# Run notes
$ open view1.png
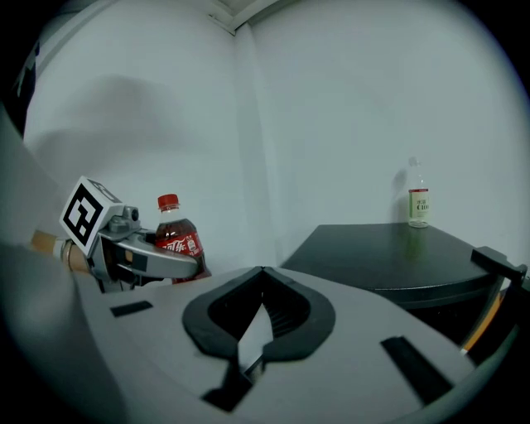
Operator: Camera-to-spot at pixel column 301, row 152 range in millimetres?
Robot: Approximately 458mm.
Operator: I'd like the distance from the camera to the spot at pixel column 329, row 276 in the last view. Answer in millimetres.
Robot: Approximately 146mm.
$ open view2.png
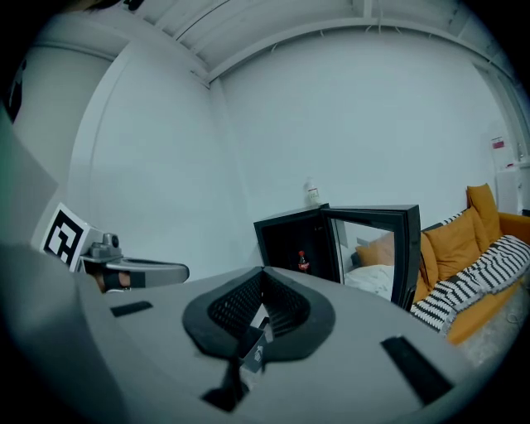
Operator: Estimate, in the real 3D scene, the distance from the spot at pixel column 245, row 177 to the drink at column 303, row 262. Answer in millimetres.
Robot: Approximately 771mm.
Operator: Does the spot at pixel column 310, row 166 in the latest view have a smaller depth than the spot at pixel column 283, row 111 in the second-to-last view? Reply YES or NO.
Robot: NO.
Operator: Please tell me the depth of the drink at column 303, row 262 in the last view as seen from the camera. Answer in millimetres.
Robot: Approximately 626mm.
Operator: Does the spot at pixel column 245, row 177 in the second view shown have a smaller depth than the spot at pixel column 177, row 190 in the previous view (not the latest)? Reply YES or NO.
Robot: NO.
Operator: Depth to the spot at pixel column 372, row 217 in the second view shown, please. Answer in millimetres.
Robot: Approximately 200mm.
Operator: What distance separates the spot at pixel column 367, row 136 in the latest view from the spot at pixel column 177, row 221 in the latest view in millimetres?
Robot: Approximately 1321mm.
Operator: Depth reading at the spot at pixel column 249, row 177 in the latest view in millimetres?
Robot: Approximately 1008mm.
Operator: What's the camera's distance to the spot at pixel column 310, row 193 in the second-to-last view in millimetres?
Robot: Approximately 460mm.
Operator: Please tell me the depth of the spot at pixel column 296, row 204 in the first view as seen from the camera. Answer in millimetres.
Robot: Approximately 498mm.
